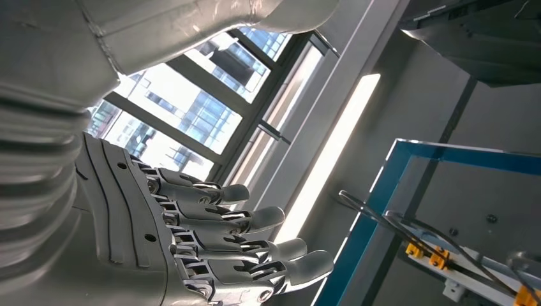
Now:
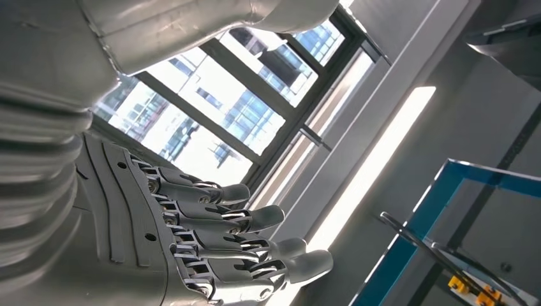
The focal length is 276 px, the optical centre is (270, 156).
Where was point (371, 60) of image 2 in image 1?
[320, 53]
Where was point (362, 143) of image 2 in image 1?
[319, 133]
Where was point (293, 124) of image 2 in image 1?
[250, 121]
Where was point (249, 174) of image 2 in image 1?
[212, 174]
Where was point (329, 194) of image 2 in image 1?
[293, 185]
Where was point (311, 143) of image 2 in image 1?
[270, 139]
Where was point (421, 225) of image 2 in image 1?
[378, 204]
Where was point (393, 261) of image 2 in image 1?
[357, 239]
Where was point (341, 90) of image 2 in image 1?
[295, 85]
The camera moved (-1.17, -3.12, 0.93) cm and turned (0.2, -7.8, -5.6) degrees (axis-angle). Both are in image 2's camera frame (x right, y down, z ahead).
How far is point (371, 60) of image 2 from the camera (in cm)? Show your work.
In image 1: (320, 53)
Lens distortion: small
With the camera's turn undone = (320, 53) rotated by (-0.2, 7.8, 5.6) degrees = (370, 58)
Disparity in y = 58 − 60 = -2 px, too small to triangulate
Depth by eye ≈ 353.9 cm
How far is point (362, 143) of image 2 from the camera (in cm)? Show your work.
In image 1: (319, 133)
Lens distortion: small
With the camera's turn undone = (319, 133) rotated by (-0.2, 7.8, 5.6) degrees = (361, 140)
Disparity in y = 140 − 143 = -3 px, too small to triangulate
Depth by eye ≈ 332.5 cm
